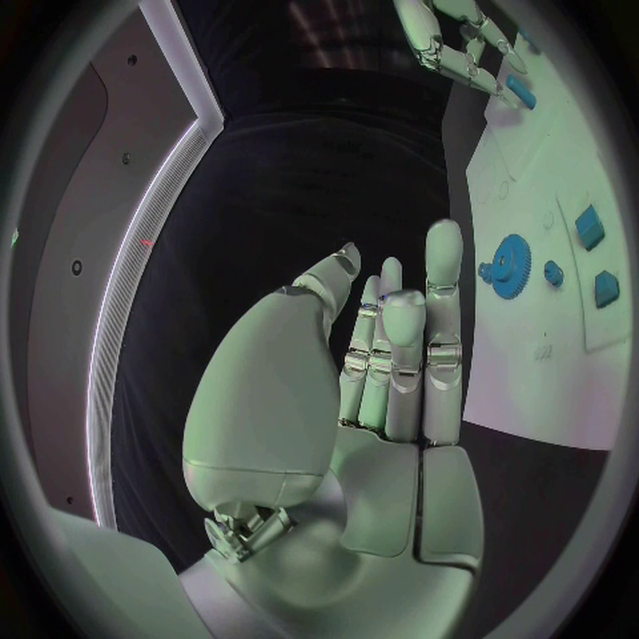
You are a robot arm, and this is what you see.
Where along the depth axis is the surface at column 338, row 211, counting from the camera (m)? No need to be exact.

~0.74 meters.

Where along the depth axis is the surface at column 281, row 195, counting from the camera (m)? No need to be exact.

~0.81 meters.

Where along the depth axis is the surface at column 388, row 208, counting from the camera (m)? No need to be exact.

~0.71 meters.

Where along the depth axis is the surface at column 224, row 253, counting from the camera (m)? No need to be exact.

~0.81 meters.

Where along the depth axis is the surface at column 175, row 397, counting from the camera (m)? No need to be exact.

~0.72 meters.

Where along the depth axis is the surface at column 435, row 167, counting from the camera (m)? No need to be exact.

~0.71 meters.

